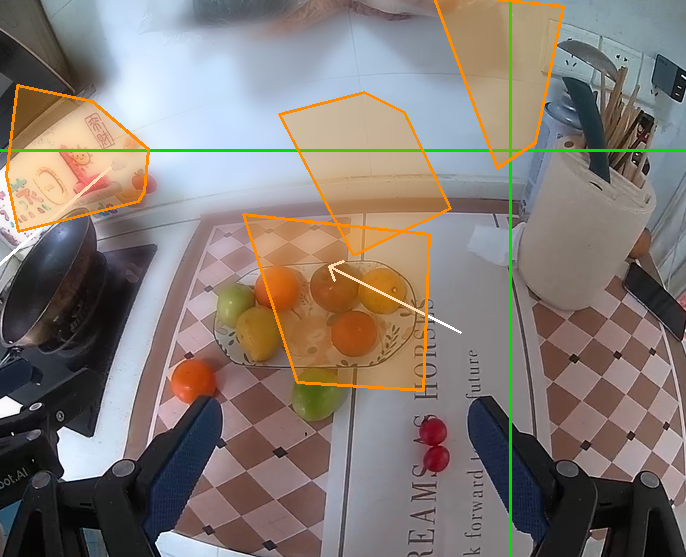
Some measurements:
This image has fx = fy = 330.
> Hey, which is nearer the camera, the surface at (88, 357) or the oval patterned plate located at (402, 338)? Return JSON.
{"estimate": "oval patterned plate located at (402, 338)"}
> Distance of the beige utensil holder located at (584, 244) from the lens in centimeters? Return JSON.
{"estimate_cm": 31.2}
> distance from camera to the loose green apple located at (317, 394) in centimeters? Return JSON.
{"estimate_cm": 34.3}
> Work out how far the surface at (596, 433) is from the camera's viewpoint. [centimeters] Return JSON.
{"estimate_cm": 29.5}
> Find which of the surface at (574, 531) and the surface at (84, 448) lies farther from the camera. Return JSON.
{"estimate": "surface at (84, 448)"}
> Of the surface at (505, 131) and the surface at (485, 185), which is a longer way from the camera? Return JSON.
{"estimate": "surface at (485, 185)"}
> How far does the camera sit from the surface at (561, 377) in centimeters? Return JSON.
{"estimate_cm": 34.9}
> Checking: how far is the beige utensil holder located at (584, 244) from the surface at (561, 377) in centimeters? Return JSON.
{"estimate_cm": 17.3}
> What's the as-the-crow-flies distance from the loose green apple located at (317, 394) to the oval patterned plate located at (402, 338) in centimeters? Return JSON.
{"estimate_cm": 12.5}
